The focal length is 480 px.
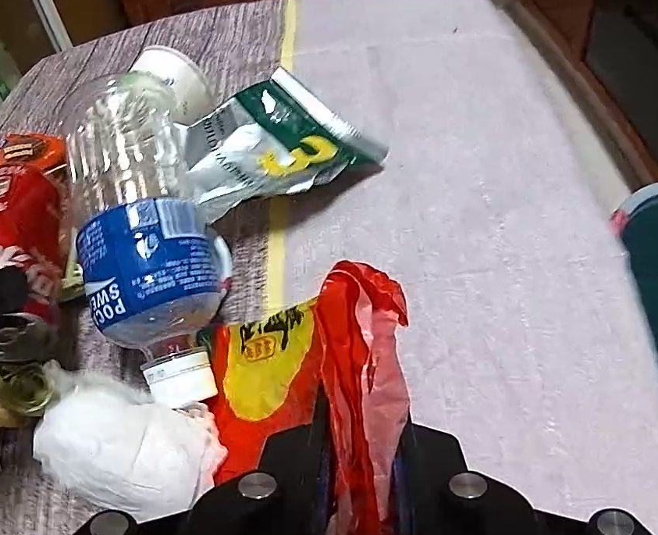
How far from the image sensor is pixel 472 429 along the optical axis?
0.203m

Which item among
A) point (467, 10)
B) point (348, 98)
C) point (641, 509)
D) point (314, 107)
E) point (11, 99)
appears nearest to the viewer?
point (641, 509)

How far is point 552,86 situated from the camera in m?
1.134

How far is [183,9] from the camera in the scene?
4.414ft

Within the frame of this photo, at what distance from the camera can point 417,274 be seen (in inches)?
10.08

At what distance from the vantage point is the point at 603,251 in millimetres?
247

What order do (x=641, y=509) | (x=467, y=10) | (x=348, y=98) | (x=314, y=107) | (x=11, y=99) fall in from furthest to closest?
(x=11, y=99) → (x=467, y=10) → (x=348, y=98) → (x=314, y=107) → (x=641, y=509)

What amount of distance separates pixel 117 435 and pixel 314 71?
1.066 feet

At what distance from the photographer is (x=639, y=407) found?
19.3 cm

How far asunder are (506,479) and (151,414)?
0.156 meters

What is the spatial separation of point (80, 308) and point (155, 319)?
11.8 cm

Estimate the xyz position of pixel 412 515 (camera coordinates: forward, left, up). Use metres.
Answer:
(0.072, -0.013, -0.041)

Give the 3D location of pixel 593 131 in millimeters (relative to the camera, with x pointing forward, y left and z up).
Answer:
(1013, -641, 337)

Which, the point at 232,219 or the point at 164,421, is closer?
the point at 164,421

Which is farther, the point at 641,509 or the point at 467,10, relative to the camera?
the point at 467,10

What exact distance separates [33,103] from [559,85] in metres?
1.218

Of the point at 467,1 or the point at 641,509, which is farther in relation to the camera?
the point at 467,1

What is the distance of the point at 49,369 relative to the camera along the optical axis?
0.213m

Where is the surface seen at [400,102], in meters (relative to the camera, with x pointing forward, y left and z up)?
(0.346, -0.052, 0.125)

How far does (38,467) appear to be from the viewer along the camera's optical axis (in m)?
0.215

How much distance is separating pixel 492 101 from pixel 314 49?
17.4 centimetres

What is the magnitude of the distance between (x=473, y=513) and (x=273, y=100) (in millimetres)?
295

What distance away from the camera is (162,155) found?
0.213 m
